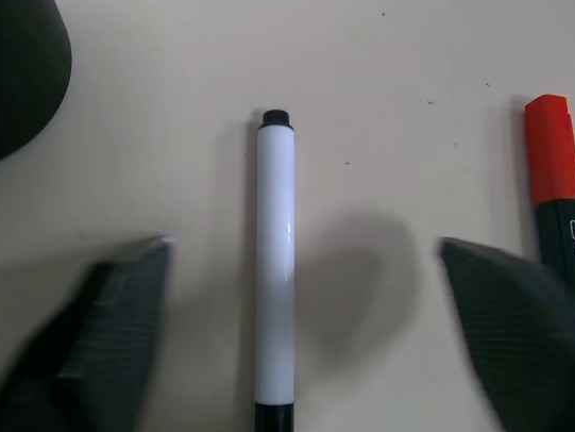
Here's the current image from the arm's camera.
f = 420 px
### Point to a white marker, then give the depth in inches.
column 274, row 287, 3.8 inches

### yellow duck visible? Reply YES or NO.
NO.

